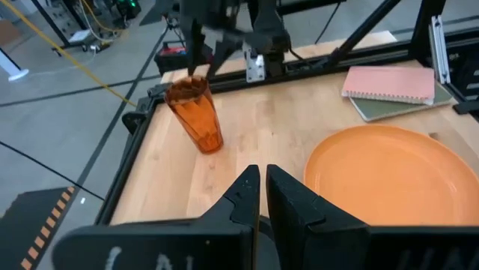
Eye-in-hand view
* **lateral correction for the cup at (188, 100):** left
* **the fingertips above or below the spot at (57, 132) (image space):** below
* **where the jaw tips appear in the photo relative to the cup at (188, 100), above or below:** below
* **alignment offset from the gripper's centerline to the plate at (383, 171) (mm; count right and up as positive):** 249, -153
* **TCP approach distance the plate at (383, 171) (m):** 0.299
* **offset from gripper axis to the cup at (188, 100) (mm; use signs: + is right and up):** -118, -41
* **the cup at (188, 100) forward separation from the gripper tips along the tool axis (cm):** 38.9
